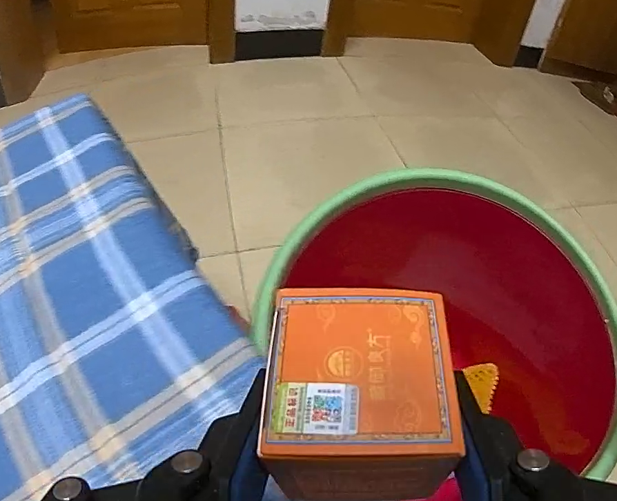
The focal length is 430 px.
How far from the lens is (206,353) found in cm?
17.7

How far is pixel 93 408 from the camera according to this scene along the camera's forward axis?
6.14 inches

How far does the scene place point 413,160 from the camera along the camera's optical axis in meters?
1.21

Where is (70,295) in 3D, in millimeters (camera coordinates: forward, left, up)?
(192, 122, -21)

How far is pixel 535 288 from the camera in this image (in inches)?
11.97

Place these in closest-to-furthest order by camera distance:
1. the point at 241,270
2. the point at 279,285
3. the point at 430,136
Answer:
the point at 279,285
the point at 241,270
the point at 430,136

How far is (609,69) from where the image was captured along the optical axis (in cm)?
188.5

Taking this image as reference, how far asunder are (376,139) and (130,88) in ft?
3.07

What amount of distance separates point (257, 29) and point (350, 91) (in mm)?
459

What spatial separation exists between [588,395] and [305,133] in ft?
3.76

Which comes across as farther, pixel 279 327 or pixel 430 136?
pixel 430 136

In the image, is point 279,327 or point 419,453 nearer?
point 419,453

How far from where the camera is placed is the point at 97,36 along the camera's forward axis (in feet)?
5.21

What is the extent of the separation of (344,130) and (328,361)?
126.4 cm

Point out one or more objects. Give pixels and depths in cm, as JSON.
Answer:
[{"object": "blue plaid cloth", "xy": [27, 263], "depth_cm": 20.3}, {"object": "orange box", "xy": [363, 367], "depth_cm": 9.1}]

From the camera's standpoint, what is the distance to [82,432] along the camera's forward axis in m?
0.15

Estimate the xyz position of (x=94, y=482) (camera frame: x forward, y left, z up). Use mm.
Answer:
(136, 89, -89)

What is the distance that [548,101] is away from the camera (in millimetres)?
1641
